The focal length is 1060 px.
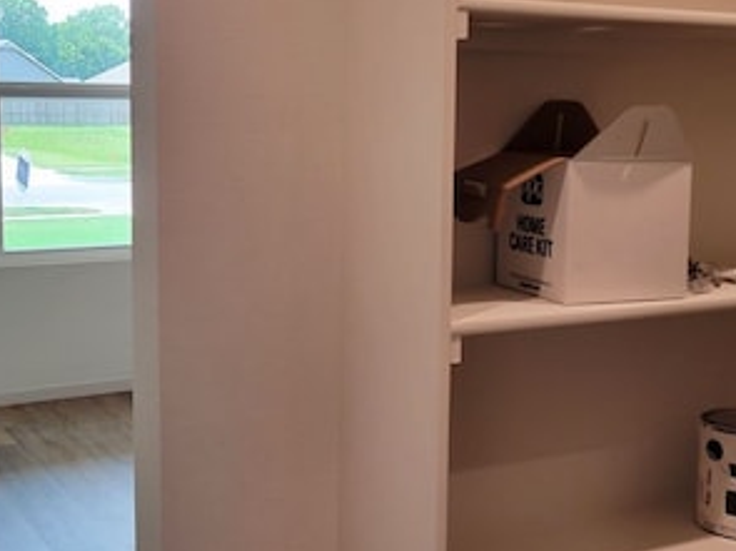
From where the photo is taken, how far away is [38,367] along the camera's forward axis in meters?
5.09

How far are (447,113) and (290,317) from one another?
0.48m

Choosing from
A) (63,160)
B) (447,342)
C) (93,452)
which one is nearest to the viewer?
(447,342)

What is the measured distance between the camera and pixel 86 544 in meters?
3.48

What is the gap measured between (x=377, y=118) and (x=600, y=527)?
0.97 metres

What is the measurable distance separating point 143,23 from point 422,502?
2.81 feet

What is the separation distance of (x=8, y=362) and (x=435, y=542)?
12.6ft

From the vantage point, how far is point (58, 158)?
5.17 m

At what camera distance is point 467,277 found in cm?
194

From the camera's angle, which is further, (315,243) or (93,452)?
(93,452)

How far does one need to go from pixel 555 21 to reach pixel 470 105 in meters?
0.24

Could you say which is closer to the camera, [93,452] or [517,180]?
[517,180]

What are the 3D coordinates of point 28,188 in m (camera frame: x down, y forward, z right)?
(-0.42, 5.07, -1.63)

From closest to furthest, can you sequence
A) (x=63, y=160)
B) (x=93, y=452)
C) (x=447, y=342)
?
(x=447, y=342)
(x=93, y=452)
(x=63, y=160)

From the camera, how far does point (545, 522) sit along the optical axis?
6.82ft

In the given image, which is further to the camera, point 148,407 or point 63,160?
point 63,160

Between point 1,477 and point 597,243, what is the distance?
10.0ft

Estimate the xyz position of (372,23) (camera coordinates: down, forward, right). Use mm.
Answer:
(-400, 1658, 8)

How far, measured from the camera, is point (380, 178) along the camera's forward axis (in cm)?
167

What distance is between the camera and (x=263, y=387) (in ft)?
5.83

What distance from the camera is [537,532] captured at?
2.06 m

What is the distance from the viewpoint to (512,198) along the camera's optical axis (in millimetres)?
1829

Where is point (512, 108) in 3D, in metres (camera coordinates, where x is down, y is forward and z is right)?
(-0.31, 1.94, 0.27)
